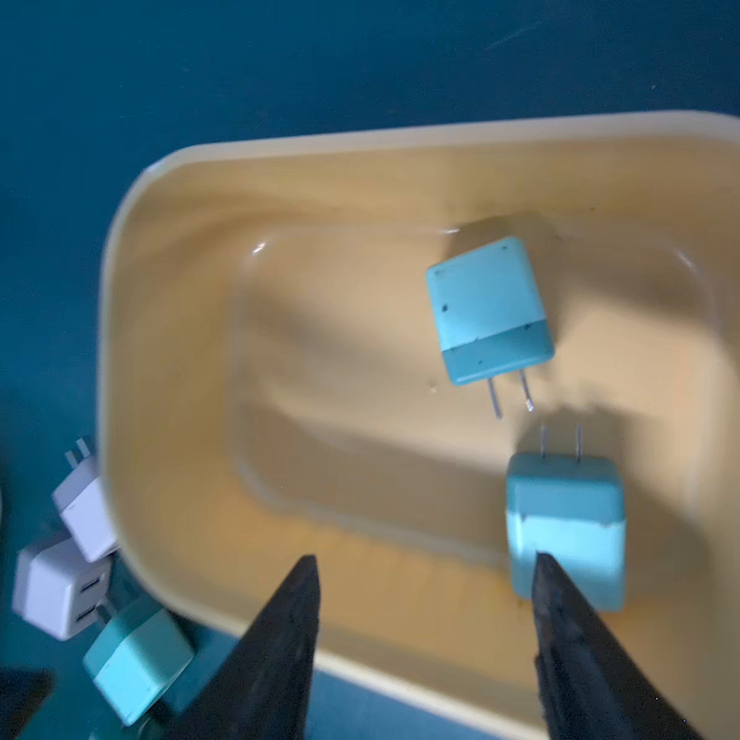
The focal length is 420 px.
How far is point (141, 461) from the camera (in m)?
0.179
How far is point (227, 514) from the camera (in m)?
0.198
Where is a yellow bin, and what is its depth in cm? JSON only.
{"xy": [290, 430], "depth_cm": 21.4}
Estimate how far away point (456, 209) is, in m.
0.170
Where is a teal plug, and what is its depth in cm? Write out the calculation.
Location: (566, 508)
Edge pixels: (507, 519), (626, 519)
Apparent size = 626 − 507 = 119 px
Real size ≈ 4.0 cm
Distance from the camera = focal length × real size / apparent size = 420 × 4.0 / 119 = 14.1 cm
